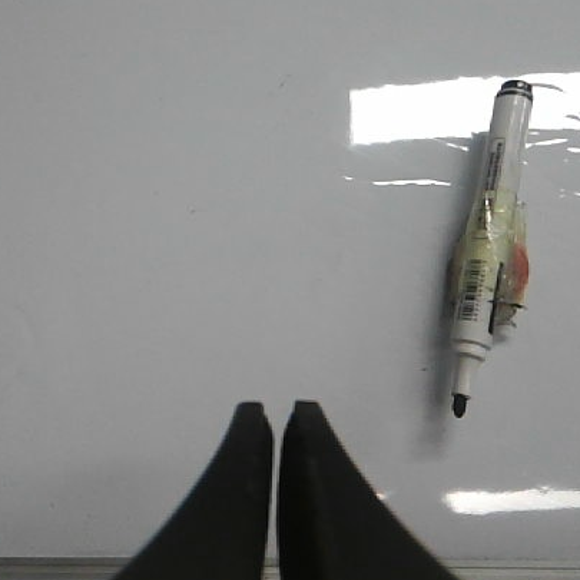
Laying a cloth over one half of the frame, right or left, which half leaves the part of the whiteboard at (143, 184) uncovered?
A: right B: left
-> A
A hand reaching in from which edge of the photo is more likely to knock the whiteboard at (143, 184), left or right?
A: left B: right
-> A
